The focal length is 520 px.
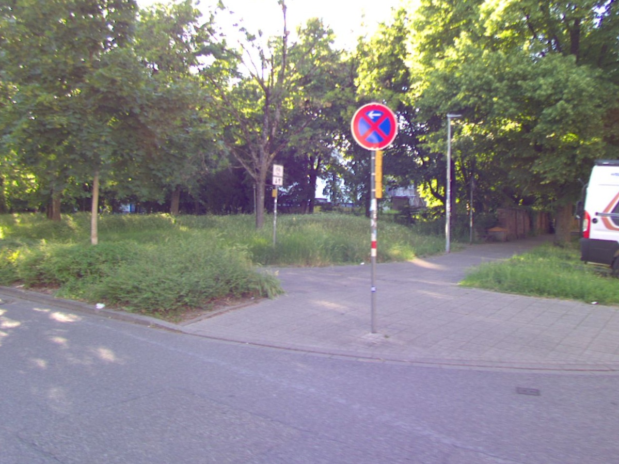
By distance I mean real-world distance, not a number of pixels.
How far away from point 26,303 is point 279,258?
21.1 feet

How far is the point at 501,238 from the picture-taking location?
88.3 feet

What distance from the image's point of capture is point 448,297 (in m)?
9.17

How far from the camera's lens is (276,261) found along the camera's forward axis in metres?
14.3

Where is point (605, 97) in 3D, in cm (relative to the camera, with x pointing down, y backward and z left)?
(-426, -1643, -967)

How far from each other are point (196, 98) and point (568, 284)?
325 inches

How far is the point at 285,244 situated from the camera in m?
14.3

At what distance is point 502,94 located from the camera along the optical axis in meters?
16.1

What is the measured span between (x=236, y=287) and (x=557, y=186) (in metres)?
15.2

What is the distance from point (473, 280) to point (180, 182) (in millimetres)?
6757

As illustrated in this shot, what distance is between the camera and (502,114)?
16214 mm

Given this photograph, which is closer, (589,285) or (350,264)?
(589,285)

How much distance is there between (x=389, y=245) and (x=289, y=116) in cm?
1967

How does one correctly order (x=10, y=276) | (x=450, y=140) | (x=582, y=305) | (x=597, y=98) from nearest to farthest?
(x=582, y=305)
(x=10, y=276)
(x=597, y=98)
(x=450, y=140)

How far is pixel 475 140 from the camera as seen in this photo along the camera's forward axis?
1908 centimetres

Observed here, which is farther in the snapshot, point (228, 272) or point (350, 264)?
point (350, 264)

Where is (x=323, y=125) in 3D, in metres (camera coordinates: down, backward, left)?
(-6.56, -32.45, -0.89)

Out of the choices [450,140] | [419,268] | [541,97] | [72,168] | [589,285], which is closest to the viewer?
[589,285]

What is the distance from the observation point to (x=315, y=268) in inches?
547

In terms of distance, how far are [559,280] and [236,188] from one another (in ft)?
96.4

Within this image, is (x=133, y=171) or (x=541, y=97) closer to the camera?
(x=133, y=171)

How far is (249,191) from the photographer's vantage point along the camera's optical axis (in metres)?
36.7

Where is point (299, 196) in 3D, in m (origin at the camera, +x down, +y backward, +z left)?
(-2.39, -35.37, 0.67)
